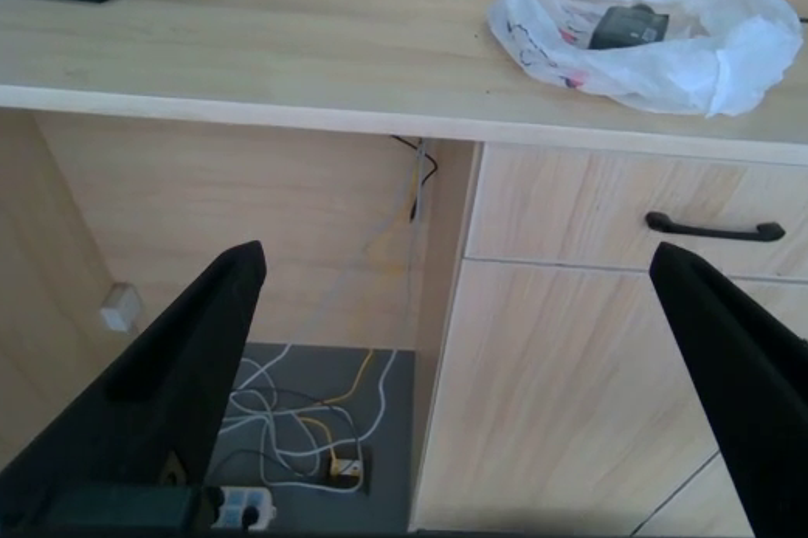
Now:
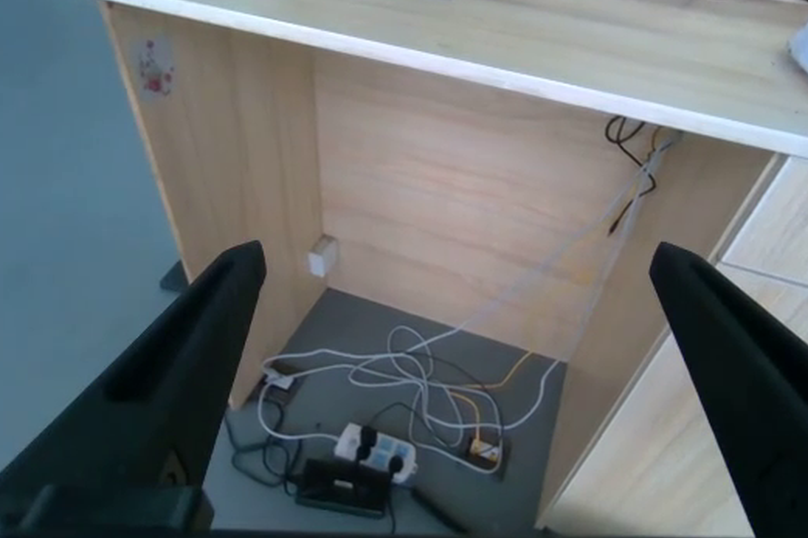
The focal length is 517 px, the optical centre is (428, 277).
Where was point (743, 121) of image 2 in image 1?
[427, 114]
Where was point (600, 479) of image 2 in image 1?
[445, 477]
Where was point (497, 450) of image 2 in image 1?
[357, 463]
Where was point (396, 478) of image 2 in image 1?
[252, 530]
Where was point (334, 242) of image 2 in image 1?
[130, 289]
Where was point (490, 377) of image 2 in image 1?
[335, 389]
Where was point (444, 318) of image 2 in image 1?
[279, 339]
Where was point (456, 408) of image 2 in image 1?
[308, 432]
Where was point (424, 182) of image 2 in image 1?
[205, 205]
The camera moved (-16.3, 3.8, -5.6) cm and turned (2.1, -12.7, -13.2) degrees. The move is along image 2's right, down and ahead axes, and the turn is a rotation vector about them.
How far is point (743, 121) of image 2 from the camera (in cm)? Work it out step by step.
Match in image 1: (427, 114)
Lens distortion: small
Corrected for the turn = (427, 114) rotated by (-2.1, 12.7, 13.2) degrees = (578, 147)
Disparity in x = 578 - 743 = -165 px
Pixels from centre = 578 - 428 = 150 px
Depth = (focal length * move right - pixels from centre * move ahead) / disparity = (517 * (-16.3) - 150 * (-5.6)) / (-165) = (-8427.1 - (-840)) / (-165) = -7587.1 / (-165) = 46.0 cm
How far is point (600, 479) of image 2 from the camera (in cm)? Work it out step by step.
Match in image 1: (445, 477)
Lens distortion: small
Corrected for the turn = (445, 477) rotated by (-2.1, 12.7, 13.2) degrees = (512, 516)
Disparity in x = 512 - 600 = -88 px
Pixels from centre = 512 - 428 = 84 px
Depth = (focal length * move right - pixels from centre * move ahead) / disparity = (517 * (-16.3) - 84 * (-5.6)) / (-88) = (-8427.1 - (-470.4)) / (-88) = -7956.7 / (-88) = 90.4 cm
